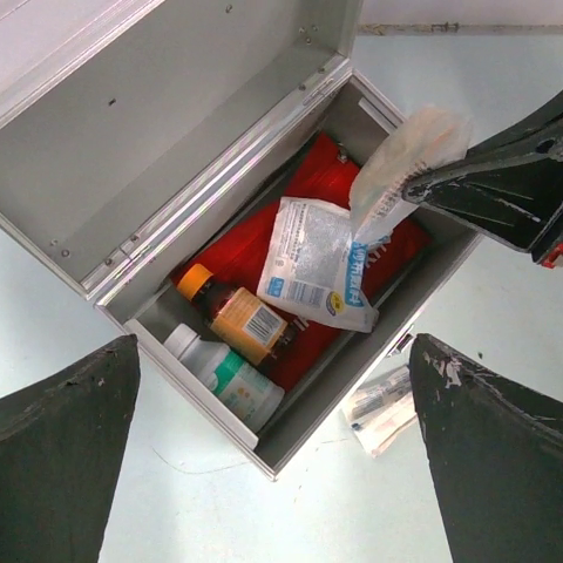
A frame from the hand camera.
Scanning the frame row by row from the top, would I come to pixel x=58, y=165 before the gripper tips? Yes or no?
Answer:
yes
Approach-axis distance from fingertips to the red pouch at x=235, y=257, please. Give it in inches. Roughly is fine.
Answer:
~8 inches
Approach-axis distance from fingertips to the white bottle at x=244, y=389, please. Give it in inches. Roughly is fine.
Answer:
~4 inches
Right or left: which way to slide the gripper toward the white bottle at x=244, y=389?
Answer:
left
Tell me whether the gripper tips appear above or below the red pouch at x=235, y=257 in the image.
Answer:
below
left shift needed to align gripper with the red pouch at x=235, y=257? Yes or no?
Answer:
yes
